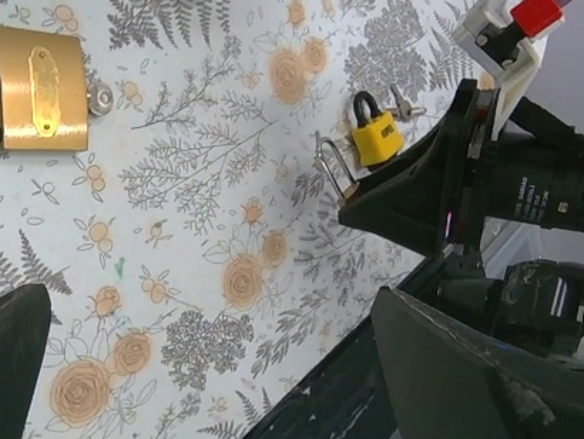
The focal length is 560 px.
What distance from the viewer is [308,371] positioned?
48.0cm

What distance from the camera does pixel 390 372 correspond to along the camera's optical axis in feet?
0.46

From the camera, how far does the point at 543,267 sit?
549mm

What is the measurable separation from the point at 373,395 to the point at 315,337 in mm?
112

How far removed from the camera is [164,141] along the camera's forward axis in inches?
14.67

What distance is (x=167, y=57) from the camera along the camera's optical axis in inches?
14.75

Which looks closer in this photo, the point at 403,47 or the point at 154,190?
the point at 154,190

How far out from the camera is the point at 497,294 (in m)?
0.58

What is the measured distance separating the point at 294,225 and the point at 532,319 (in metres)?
0.24

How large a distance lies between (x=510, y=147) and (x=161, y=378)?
10.41 inches

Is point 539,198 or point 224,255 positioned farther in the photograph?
point 224,255

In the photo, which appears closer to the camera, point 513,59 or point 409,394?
point 409,394

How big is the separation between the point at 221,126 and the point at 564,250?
63.3 centimetres

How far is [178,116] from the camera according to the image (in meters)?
0.38

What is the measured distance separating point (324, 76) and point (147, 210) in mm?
218

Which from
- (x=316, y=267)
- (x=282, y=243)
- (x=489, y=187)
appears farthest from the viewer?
(x=316, y=267)

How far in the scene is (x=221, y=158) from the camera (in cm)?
41.0

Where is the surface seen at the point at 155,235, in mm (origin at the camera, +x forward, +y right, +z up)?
(367, -91, -11)

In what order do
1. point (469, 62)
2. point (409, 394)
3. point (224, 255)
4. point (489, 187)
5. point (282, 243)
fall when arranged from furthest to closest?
point (469, 62), point (282, 243), point (224, 255), point (489, 187), point (409, 394)

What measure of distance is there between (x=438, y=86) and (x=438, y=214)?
29.9cm

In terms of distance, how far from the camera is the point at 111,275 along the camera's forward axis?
341 mm

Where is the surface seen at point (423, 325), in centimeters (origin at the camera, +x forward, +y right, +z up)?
(12.1, 2.7, -2.2)

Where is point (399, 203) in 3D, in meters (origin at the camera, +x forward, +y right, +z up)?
(0.398, 0.073, 0.011)
